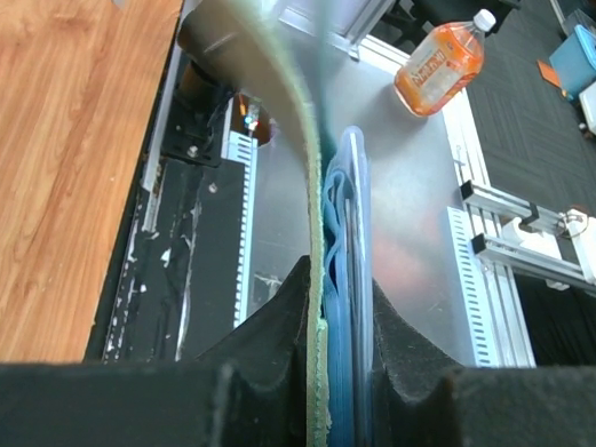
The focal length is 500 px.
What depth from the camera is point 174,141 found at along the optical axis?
602 mm

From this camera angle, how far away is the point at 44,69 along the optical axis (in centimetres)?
57.4

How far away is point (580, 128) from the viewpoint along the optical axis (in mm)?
3446

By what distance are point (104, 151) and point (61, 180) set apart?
0.194 feet

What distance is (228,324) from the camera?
0.523m

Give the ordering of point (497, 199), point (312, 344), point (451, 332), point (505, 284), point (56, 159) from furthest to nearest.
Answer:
point (497, 199)
point (505, 284)
point (451, 332)
point (56, 159)
point (312, 344)

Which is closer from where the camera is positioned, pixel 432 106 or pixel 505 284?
pixel 505 284

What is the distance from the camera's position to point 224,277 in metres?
0.547

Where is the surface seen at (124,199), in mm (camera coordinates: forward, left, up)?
(540, 182, 25)

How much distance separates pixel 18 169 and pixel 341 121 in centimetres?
45.2

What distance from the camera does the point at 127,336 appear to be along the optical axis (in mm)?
474

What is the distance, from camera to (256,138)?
67.6 cm

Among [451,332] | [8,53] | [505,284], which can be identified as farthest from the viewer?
[505,284]

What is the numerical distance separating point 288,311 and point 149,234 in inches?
17.78

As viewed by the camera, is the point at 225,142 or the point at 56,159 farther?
the point at 225,142

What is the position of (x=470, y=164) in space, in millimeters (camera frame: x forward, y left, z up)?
(901, -324, 112)

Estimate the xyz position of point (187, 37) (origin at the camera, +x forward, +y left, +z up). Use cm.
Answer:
(53.9, 11.8, 20.0)

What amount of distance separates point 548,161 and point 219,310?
115.84 inches

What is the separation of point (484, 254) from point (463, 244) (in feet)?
0.120

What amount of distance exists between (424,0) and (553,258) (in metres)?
1.642

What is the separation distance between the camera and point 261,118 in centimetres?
70.0

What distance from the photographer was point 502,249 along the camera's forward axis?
0.777 metres

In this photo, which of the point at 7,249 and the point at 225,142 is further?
the point at 225,142
